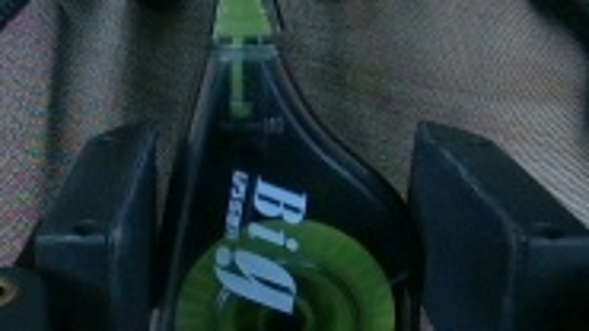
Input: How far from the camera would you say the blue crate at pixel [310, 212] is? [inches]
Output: Blue crate not found
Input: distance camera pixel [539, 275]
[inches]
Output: Approximately 2.9in
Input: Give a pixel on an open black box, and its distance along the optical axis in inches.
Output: Can't see any open black box
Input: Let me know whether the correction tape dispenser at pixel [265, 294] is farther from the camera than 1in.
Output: Yes
